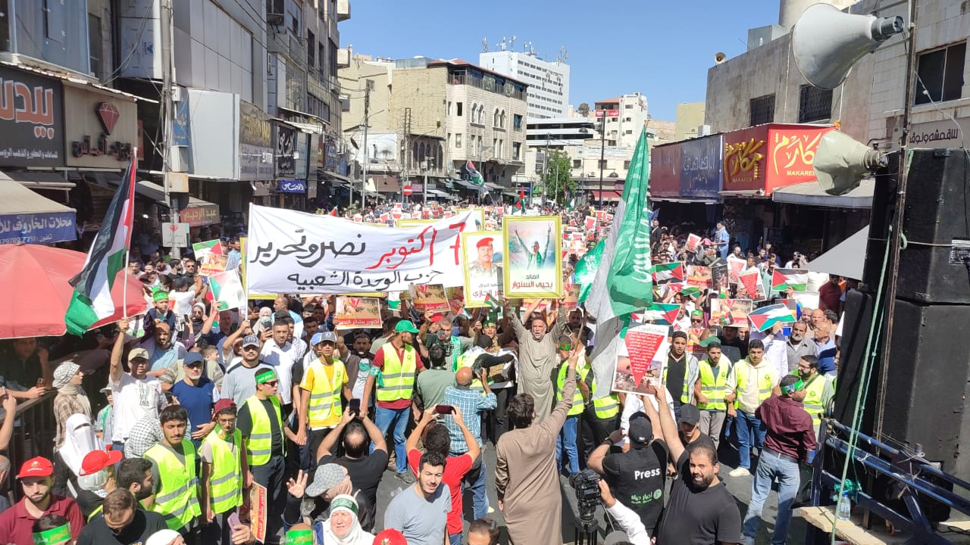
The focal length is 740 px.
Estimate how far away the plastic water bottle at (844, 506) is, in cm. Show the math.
Opposite edges: (844, 492), (842, 520)
Actual span ≈ 16.2 cm
Span in the image = sqrt((844 - 842)^2 + (520 - 492)^2) = 28 px
Distance = focal length * actual span / span in the image = 740 * 16.2 / 28 = 428.1 cm
